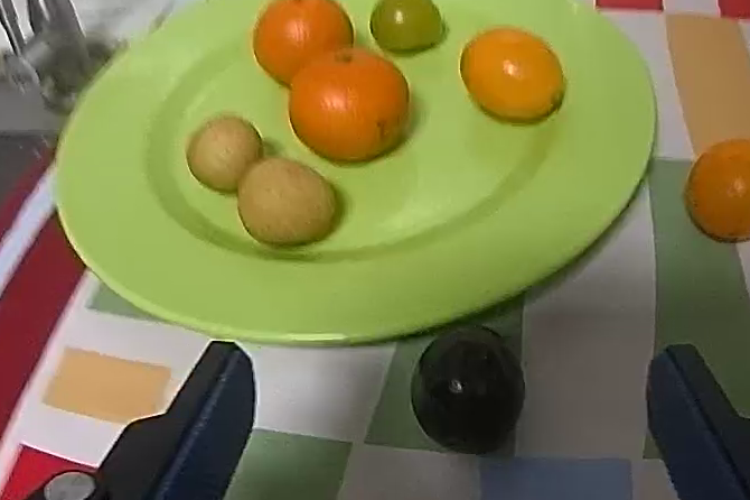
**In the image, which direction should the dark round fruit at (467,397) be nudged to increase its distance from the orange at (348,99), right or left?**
right

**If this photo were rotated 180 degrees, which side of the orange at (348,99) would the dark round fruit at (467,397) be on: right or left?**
left

